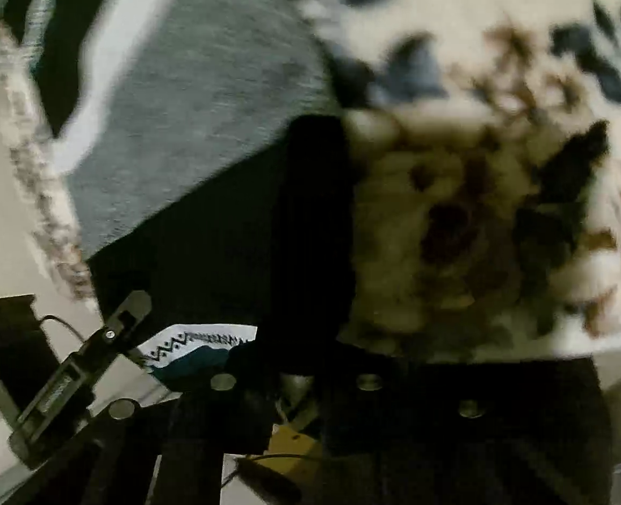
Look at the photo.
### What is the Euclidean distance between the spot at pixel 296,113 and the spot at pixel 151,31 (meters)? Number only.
0.086

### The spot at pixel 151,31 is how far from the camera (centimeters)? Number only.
11.0

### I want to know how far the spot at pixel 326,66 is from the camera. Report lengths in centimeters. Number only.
8.7

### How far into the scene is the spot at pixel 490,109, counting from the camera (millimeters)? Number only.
69

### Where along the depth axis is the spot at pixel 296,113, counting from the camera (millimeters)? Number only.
100

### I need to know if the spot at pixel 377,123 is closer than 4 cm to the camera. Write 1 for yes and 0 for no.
0

